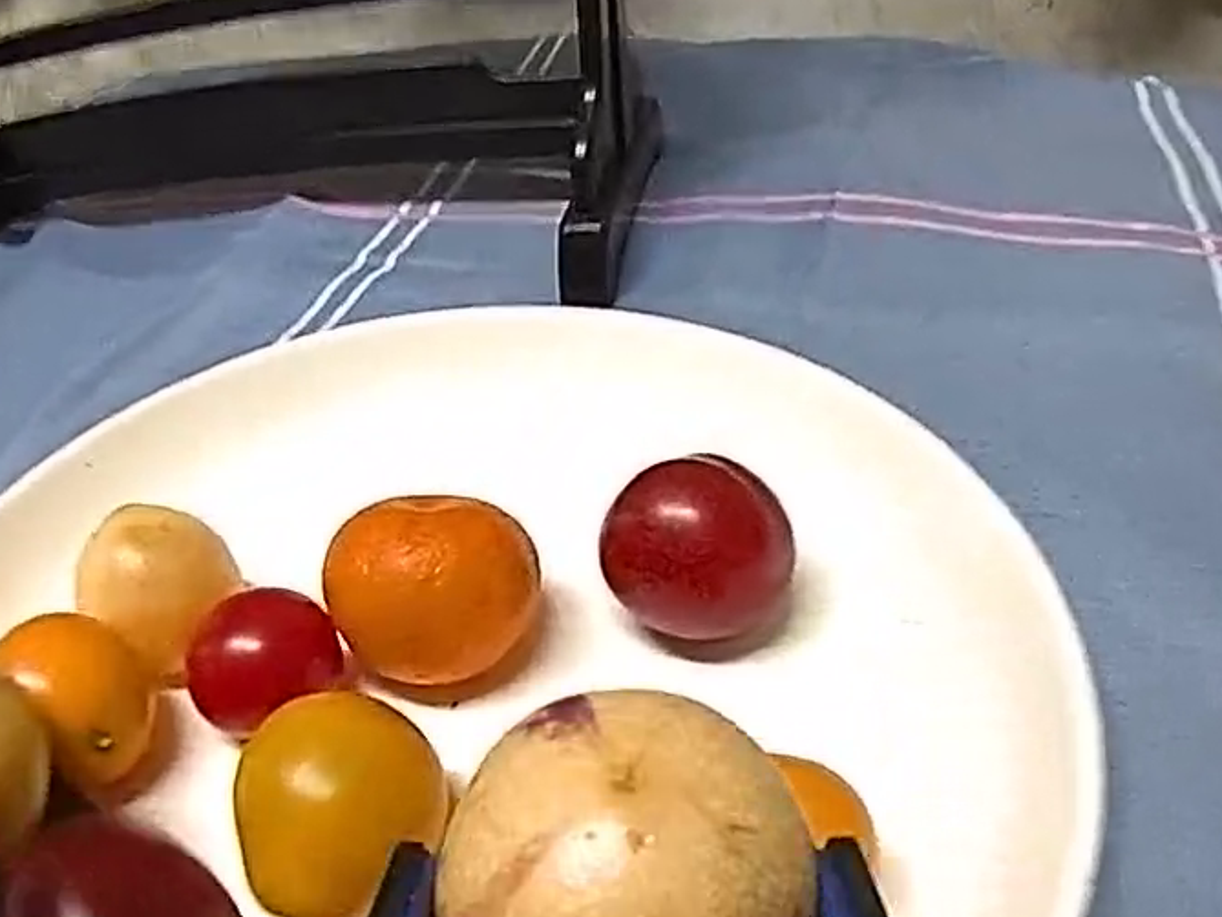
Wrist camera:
Edge to edge, the orange at (430, 587) spans four centimetres.
In camera coordinates, the orange at (430, 587) has a depth of twenty-one centimetres.
